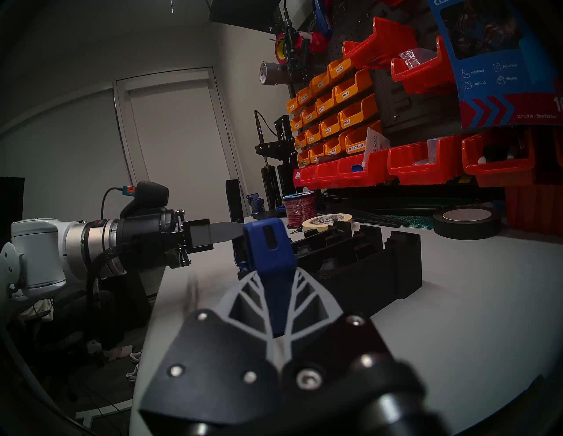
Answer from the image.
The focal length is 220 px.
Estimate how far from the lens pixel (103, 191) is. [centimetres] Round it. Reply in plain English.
Measured from the camera, pixel (103, 191) is 194 cm away.
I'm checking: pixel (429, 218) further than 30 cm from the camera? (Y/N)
Y
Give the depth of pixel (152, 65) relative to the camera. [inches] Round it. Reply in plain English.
The z-distance from the camera to pixel (152, 65) is 78 in.
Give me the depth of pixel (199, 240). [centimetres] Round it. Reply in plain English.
From the viewpoint of this photo, pixel (199, 240) is 25 cm away.
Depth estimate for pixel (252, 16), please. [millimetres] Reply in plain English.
The range from the camera to pixel (252, 16) is 823 mm.
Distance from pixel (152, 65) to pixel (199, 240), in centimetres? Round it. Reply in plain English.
A straight line from pixel (199, 240) to pixel (152, 65) would be 269 cm long.
